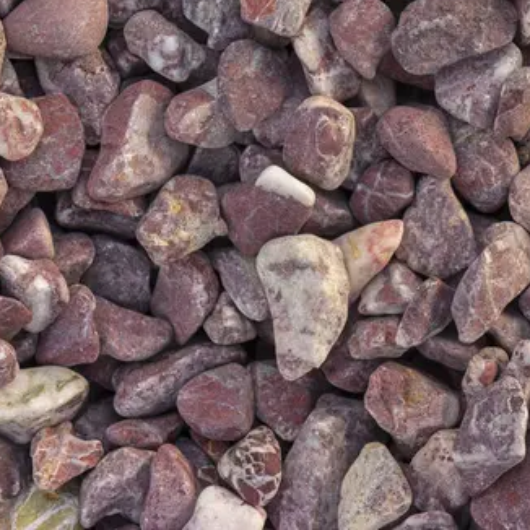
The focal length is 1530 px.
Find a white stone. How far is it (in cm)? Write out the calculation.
Location: (304, 299)
Edge pixels: (301, 234), (306, 371)
Apparent span = √((306 - 301)² + (371 - 234)²) = 137 px
True span ≈ 3.7 cm
Distance = focal length · true span / apparent span = 1530 · 3.7 / 137 = 41.3 cm
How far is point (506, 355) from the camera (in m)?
0.408
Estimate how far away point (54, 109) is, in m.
0.423
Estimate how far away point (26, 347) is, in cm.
42.0
